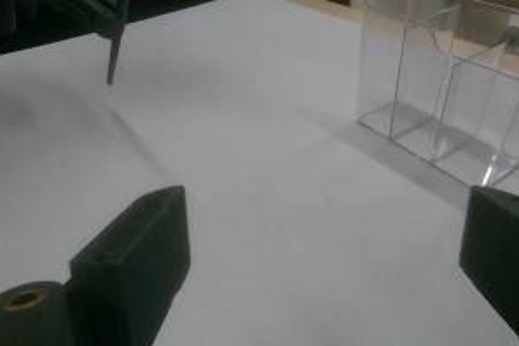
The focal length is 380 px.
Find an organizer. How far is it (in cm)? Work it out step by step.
Pixel: (422, 72)
Endpoints: (438, 166), (477, 1)
Apparent size = √((477 − 438)² + (166 − 1)²) = 170 px
Physical size ≈ 12.0 cm
Distance = focal length × physical size / apparent size = 380 × 12.0 / 170 = 26.8 cm
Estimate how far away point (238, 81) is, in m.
0.41
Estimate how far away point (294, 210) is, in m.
0.26
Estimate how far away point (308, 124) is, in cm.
34.3
